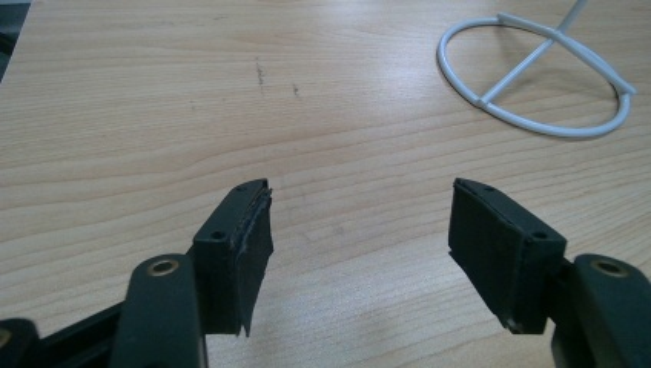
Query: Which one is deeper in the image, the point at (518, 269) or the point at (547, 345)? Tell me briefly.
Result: the point at (547, 345)
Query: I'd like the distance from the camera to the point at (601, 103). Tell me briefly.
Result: 23.0 cm or so.
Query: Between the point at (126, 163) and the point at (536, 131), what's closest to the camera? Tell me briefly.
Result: Closer: the point at (126, 163)
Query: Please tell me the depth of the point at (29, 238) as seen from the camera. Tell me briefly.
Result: Approximately 14.1 cm.
